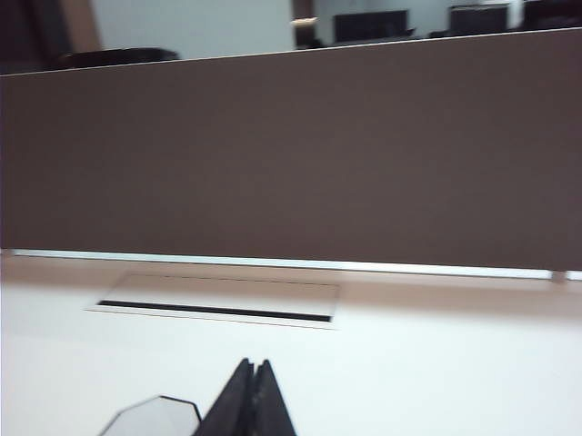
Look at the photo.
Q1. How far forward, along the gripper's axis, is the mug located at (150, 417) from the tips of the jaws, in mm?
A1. 133 mm

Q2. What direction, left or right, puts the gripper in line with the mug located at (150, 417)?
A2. left

